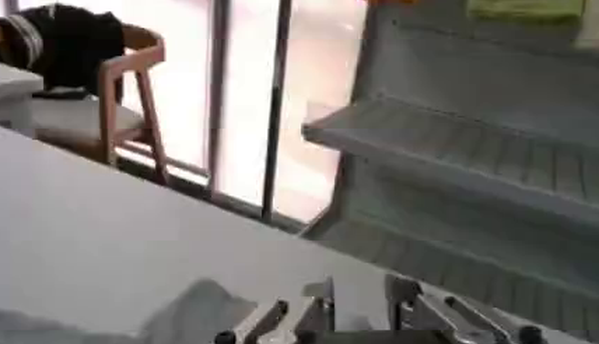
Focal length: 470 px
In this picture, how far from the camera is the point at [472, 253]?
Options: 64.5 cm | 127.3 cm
127.3 cm
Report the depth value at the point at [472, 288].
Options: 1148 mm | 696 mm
1148 mm
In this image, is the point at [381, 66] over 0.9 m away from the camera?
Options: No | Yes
Yes
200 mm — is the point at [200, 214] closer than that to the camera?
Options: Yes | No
No
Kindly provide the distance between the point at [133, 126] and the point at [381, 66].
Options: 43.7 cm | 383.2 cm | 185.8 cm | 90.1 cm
90.1 cm
